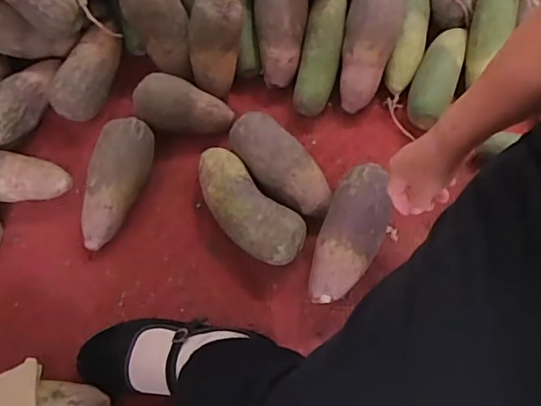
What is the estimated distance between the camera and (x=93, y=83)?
694mm

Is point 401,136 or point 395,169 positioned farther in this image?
point 401,136

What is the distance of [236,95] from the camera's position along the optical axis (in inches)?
29.88

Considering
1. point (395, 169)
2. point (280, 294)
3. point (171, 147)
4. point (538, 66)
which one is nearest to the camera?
point (538, 66)

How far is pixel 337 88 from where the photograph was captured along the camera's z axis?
0.722 metres

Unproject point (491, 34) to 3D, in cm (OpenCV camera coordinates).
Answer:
(31.5, -24.0, 70.0)

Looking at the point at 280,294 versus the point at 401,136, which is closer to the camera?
the point at 280,294

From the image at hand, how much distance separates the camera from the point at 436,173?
484mm

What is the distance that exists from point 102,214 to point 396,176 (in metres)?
0.370

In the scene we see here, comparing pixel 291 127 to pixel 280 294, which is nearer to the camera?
pixel 280 294

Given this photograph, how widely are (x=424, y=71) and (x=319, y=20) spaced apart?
16.6 cm

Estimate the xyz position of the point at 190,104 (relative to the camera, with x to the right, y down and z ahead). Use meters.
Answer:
(-0.110, -0.136, 0.676)

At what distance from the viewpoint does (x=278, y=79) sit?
72.2 cm

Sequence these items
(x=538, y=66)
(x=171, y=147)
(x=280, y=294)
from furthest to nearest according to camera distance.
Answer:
(x=171, y=147) → (x=280, y=294) → (x=538, y=66)

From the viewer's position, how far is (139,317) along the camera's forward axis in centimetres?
62.7

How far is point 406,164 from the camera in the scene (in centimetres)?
50.5

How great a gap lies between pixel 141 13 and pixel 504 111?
50.8 cm

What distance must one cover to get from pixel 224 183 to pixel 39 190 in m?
0.254

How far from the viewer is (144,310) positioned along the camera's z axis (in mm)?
633

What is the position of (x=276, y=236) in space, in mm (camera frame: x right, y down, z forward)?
(7, 41, 603)

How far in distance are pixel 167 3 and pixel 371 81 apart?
0.997ft

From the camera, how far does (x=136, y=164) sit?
0.649m

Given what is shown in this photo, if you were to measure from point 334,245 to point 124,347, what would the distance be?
0.951ft
